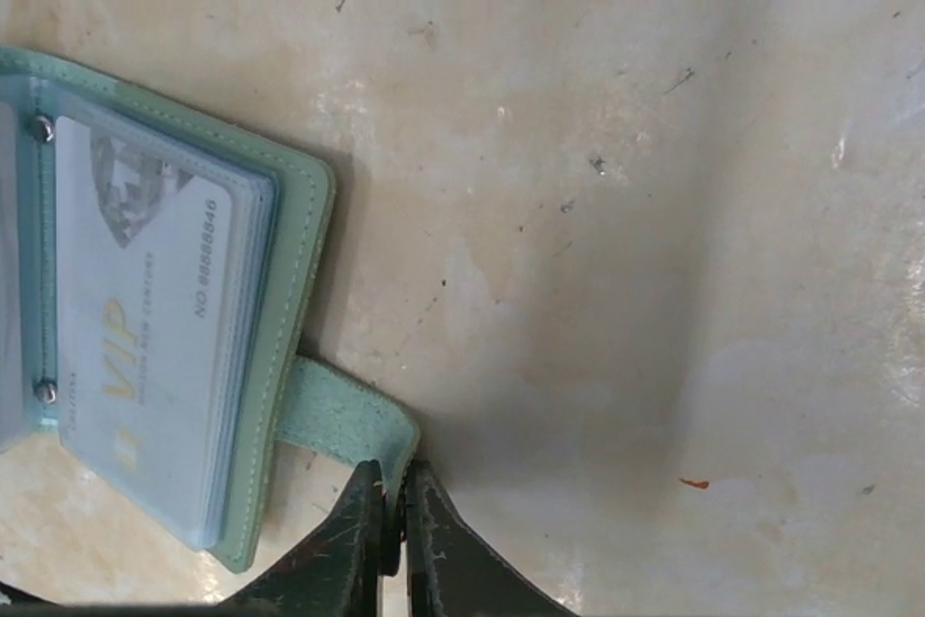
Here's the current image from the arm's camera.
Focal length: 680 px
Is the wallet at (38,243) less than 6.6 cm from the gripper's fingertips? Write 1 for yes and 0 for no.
0
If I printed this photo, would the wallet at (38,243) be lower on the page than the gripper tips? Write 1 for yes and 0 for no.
0
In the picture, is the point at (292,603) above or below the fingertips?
below
